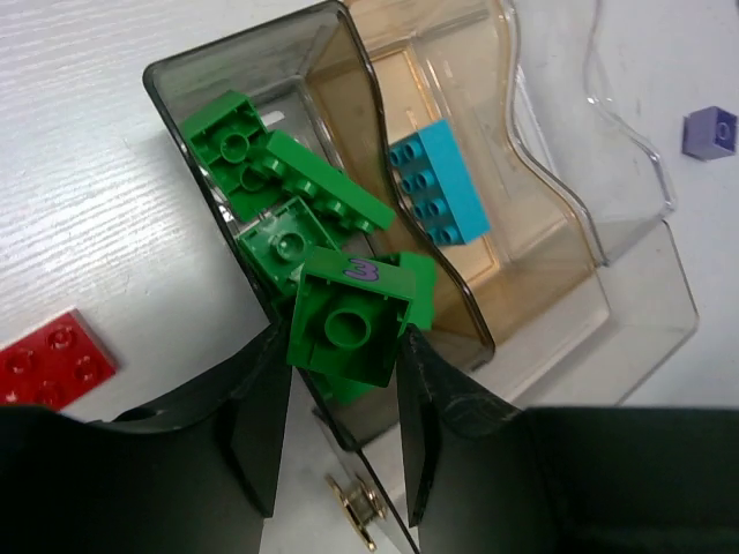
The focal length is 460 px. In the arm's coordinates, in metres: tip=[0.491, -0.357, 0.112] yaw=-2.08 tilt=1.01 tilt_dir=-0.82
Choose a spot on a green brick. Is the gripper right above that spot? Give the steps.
Green brick: pixel (355, 300)
Where the gripper would land: (344, 332)
Offset right in the picture ~ -0.004 m
Offset up in the picture ~ 0.010 m
Picture right, in the arm's axes = (cos(yaw), sin(yaw)) = (cos(-2.08), sin(-2.08)) = (-0.487, -0.873)
Picture up, in the arm's axes = (-sin(yaw), cos(yaw)) = (0.873, -0.487)
Move = offset right * picture right + offset up * picture up = -0.004 * (-0.487, -0.873) + 0.010 * (0.873, -0.487) = (0.011, -0.001) m
New position = tip + move = (0.491, -0.357) + (0.011, -0.001) = (0.502, -0.358) m
Distance to move = sqrt(0.011**2 + (-0.001)**2) = 0.011 m
Lined up (within 0.02 m)? 0.011 < 0.02, so yes
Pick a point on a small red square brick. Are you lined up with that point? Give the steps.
Small red square brick: pixel (54, 364)
Where the gripper would land: (344, 332)
Offset right in the picture ~ -0.092 m
Offset up in the picture ~ -0.015 m
Picture right, in the arm's axes = (cos(yaw), sin(yaw)) = (cos(-2.08), sin(-2.08)) = (-0.487, -0.873)
Picture up, in the arm's axes = (-sin(yaw), cos(yaw)) = (0.873, -0.487)
Move = offset right * picture right + offset up * picture up = -0.092 * (-0.487, -0.873) + (-0.015) * (0.873, -0.487) = (0.032, 0.088) m
New position = tip + move = (0.491, -0.357) + (0.032, 0.088) = (0.523, -0.269) m
Distance to move = sqrt(0.032**2 + 0.088**2) = 0.094 m
Lined up (within 0.02 m)? 0.094 >= 0.02, so no
